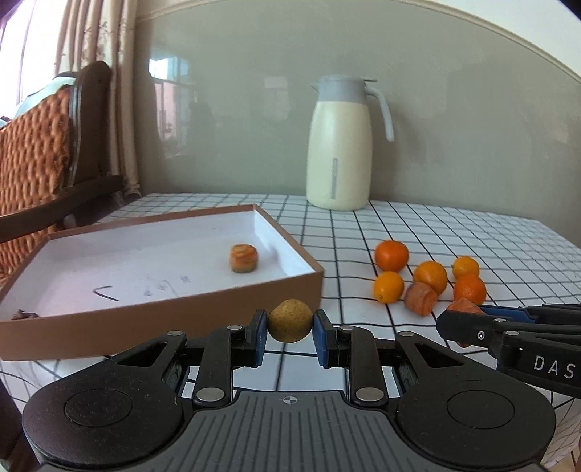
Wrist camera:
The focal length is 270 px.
**Question:** For this image, determine the depth of the small round yellow-brown fruit.
a. 0.60 m b. 0.22 m c. 0.14 m d. 0.37 m
**Answer:** c

